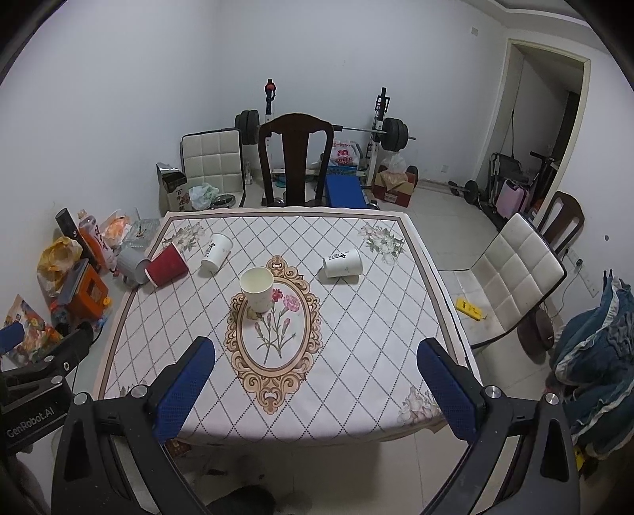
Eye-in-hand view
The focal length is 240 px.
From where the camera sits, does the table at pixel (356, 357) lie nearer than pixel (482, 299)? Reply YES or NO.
YES

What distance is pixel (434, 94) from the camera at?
Roughly 182.8 cm from the viewpoint.

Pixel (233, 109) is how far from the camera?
Approximately 188.6 cm.

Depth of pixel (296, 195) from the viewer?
142.3 cm or so.

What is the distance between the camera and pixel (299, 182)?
Close to 137.7 cm.

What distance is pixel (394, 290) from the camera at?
That's 62.2 cm.

